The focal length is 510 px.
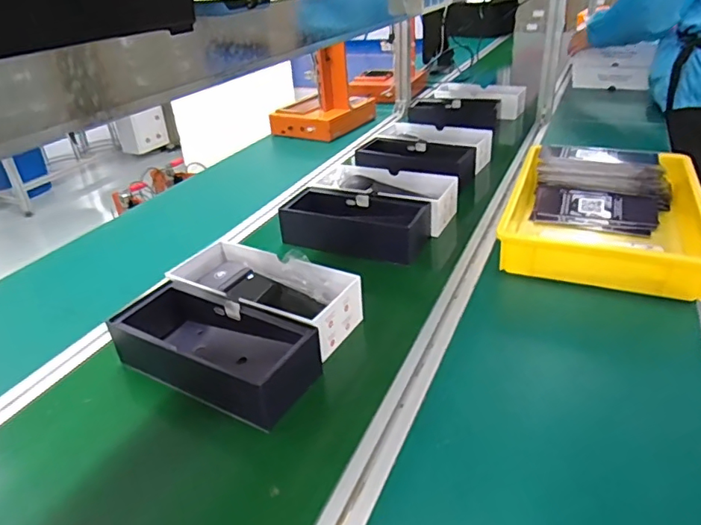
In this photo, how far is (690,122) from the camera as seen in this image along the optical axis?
1.441 meters

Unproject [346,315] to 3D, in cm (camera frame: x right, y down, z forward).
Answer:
(-0.6, 7.2, 69.3)

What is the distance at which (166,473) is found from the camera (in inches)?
27.61

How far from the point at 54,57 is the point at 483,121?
4.375ft

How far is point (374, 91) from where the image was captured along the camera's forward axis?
1.726 m

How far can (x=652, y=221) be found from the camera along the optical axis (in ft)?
2.924

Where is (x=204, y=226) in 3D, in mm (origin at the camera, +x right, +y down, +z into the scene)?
(-411, -102, 1445)

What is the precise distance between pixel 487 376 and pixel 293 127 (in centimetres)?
105.7

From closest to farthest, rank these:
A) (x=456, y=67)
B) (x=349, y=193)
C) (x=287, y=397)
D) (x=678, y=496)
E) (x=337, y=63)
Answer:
(x=678, y=496) → (x=287, y=397) → (x=349, y=193) → (x=337, y=63) → (x=456, y=67)

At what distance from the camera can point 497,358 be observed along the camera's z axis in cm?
62.8

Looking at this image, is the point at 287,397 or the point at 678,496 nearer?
the point at 678,496

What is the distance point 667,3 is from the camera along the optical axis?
1334 mm

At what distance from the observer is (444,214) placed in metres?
0.945

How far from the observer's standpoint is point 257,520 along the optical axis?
76.9 centimetres

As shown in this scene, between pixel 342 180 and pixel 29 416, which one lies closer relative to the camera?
pixel 29 416

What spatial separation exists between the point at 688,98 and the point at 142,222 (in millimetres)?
1508

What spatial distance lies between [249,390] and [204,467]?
10.32 inches

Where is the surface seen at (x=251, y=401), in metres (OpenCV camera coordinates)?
(-0.108, 0.152, 0.561)

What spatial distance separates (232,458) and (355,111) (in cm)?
107.1

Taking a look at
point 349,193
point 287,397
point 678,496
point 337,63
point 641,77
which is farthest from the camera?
point 641,77

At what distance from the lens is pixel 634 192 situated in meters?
0.944

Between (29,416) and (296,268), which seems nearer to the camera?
(29,416)

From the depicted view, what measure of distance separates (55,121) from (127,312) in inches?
14.84
